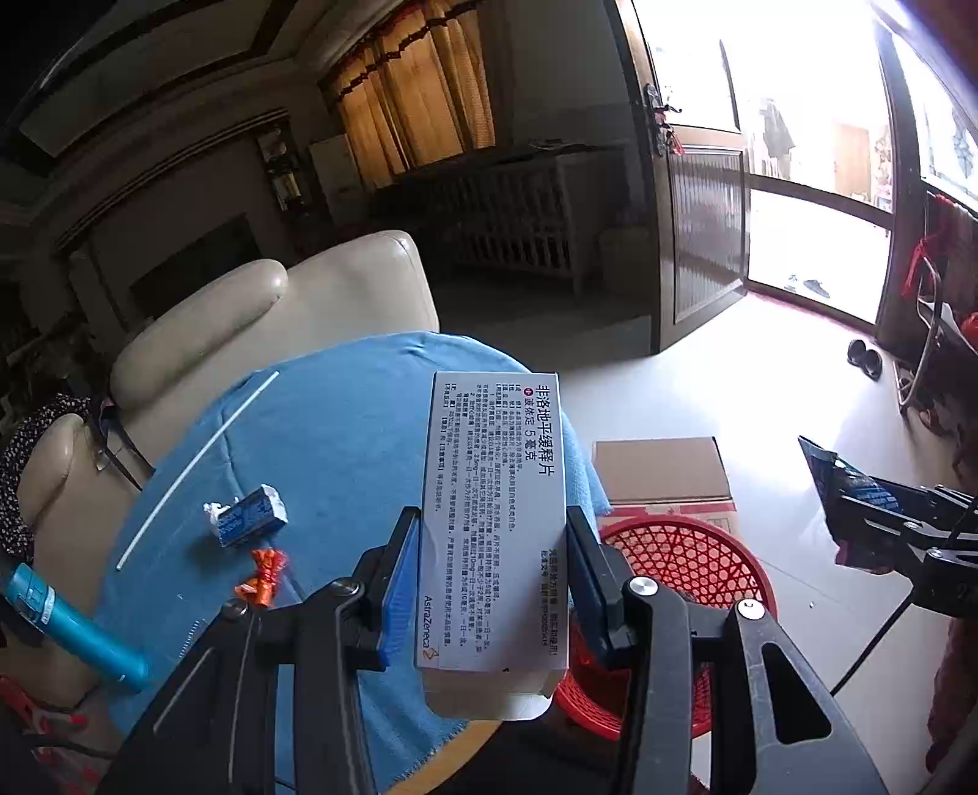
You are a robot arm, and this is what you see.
After a vertical flip of this frame, where would the small blue crumpled box @ (248, 520) appear: right or left? Answer: left
To push the white straw aside, should the gripper travel along the left or right part of the frame? Answer: left
The small blue crumpled box @ (248, 520) would fall on which page of a book spread, left or right, if the image is printed as-is? Answer: left
